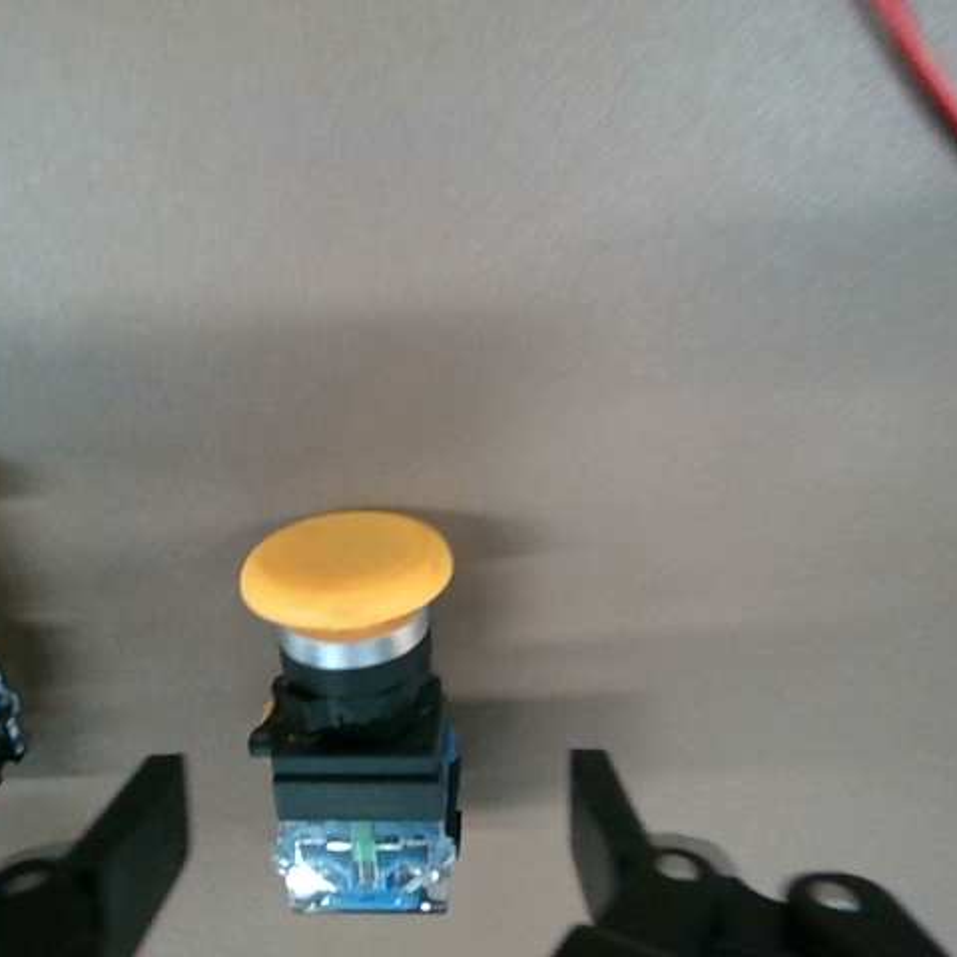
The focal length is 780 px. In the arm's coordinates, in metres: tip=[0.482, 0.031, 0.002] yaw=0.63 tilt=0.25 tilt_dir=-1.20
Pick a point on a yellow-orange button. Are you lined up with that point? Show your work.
Yellow-orange button: pixel (345, 698)
Where the gripper would land: (380, 779)
Offset right in the picture ≈ -0.003 m
Offset up in the picture ≈ 0.031 m
Picture right, in the arm's axes = (cos(yaw), sin(yaw)) = (cos(0.63), sin(0.63)) = (0.808, 0.589)
Picture up, in the arm's axes = (-sin(yaw), cos(yaw)) = (-0.589, 0.808)
Move = offset right × picture right + offset up × picture up = -0.003 × (0.808, 0.589) + 0.031 × (-0.589, 0.808) = (-0.021, 0.023) m
Target = tip + move = (0.482, 0.031) + (-0.021, 0.023) = (0.461, 0.054) m
Distance to move = √((-0.021)² + 0.023²) = 0.031 m
Lined up (within 0.02 m)? 0.031 ≥ 0.02, so no
